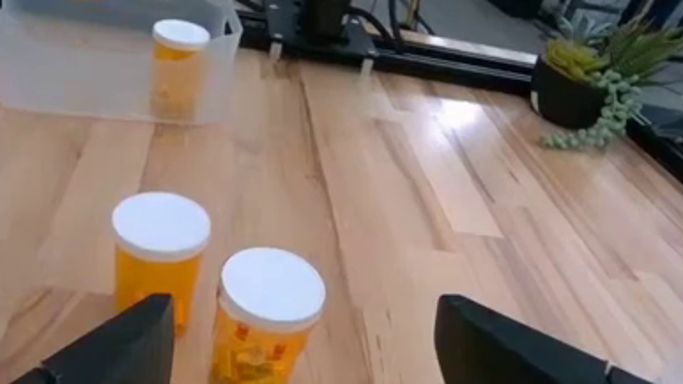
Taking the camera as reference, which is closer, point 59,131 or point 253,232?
point 253,232

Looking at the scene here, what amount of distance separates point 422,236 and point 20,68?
32.2 cm

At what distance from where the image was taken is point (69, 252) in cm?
31.5

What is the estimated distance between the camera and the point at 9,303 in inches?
10.77

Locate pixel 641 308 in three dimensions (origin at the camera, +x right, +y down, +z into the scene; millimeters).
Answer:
(204, 81, 424)

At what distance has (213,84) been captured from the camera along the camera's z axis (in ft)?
1.51

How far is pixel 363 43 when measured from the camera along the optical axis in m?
0.68

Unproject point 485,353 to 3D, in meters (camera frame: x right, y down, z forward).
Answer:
(0.022, 0.025, 0.091)

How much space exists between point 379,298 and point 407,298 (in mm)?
19

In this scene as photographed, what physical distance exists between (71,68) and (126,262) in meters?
0.23

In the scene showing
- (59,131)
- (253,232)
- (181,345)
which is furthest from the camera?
(59,131)

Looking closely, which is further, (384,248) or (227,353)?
(384,248)

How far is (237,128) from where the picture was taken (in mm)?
492

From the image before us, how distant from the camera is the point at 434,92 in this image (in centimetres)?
67.3

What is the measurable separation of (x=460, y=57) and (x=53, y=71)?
49.6cm

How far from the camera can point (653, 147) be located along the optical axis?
0.67 metres

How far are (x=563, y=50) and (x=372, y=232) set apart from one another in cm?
38.0

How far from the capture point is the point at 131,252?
246mm

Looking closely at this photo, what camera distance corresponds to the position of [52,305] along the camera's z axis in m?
0.28

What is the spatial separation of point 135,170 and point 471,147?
0.32 meters

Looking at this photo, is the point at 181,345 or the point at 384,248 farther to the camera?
the point at 384,248

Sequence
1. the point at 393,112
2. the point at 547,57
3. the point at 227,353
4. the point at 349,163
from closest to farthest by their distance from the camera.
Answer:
the point at 227,353, the point at 349,163, the point at 393,112, the point at 547,57

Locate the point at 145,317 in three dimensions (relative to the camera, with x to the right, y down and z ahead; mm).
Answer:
(-31, 20, 88)
